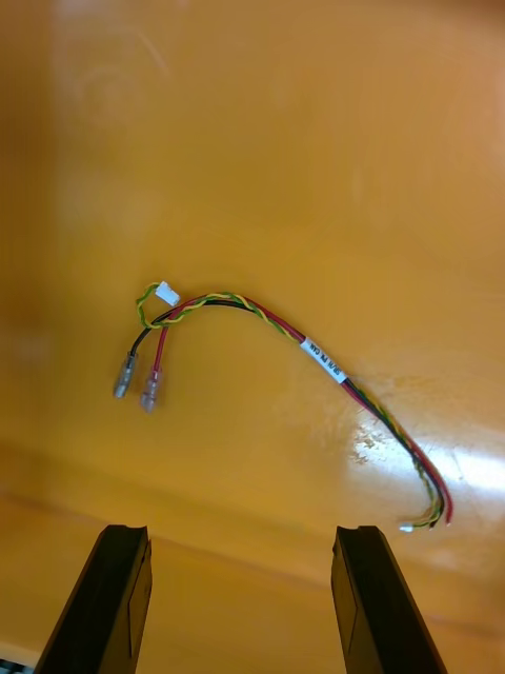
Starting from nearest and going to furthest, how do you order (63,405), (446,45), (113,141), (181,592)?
(446,45) → (113,141) → (63,405) → (181,592)

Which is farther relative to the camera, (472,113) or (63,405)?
(63,405)

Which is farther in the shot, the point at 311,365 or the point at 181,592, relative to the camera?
the point at 181,592

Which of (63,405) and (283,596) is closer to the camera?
(63,405)

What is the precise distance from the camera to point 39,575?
212 mm

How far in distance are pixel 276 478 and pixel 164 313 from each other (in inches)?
3.84

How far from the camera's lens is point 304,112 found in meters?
0.126

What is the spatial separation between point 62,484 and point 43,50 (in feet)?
0.652

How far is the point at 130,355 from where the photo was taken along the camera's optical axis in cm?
17.6

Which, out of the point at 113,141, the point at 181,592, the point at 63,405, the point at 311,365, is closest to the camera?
the point at 113,141

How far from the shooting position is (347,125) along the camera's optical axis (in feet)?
0.413

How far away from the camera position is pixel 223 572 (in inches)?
9.11

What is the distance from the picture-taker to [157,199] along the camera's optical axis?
145 mm

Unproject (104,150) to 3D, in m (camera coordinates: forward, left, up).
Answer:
(0.139, 0.047, 0.063)

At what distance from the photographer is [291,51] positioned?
4.67 inches

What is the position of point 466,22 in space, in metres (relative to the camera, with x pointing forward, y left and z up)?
(0.111, -0.060, 0.084)

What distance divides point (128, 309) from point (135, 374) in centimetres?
3.1

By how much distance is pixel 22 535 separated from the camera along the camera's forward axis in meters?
0.223

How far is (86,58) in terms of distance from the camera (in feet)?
0.416

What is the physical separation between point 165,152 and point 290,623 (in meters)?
0.237

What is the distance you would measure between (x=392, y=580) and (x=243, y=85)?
136 millimetres

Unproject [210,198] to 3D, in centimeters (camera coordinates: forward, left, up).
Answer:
(14.2, 1.1, 4.7)

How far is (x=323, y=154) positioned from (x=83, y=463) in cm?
18.4
